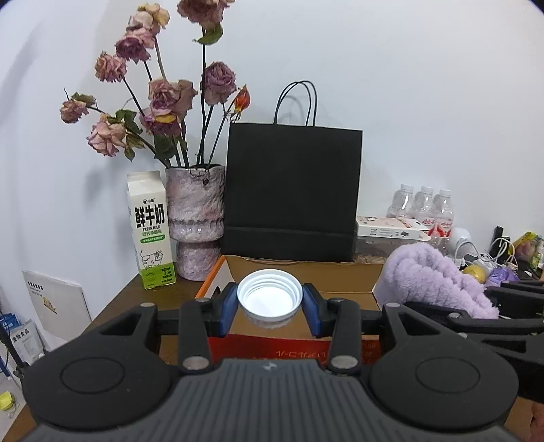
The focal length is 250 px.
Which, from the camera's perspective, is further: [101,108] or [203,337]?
[101,108]

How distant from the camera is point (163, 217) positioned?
0.46 meters

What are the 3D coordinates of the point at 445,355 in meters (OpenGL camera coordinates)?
(0.050, -0.037, -0.053)

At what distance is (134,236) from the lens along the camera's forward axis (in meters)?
0.43

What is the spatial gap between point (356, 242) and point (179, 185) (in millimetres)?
366

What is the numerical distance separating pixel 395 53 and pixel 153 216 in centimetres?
67.2

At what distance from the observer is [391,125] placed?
52.1 cm

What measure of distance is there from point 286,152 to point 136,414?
0.45m

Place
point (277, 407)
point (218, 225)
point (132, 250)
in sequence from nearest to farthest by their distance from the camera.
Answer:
point (277, 407) < point (218, 225) < point (132, 250)

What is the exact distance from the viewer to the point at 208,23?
0.25 meters

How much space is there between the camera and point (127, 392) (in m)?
0.04

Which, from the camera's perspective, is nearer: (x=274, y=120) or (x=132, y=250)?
(x=274, y=120)

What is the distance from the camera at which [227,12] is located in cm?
45.2

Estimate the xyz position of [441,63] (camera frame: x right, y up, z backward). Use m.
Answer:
(0.455, 0.433, -0.453)

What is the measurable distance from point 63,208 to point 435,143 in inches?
43.26

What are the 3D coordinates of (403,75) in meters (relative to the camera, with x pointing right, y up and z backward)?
(0.327, 0.372, -0.479)

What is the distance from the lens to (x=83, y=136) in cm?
54.7

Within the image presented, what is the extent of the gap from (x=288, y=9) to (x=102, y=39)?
1.758 ft

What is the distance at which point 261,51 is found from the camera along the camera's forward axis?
48.5cm

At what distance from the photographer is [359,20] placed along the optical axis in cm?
44.3

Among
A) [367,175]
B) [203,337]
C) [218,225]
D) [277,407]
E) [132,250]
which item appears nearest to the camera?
[277,407]

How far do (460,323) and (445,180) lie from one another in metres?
0.60

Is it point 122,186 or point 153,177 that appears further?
point 122,186
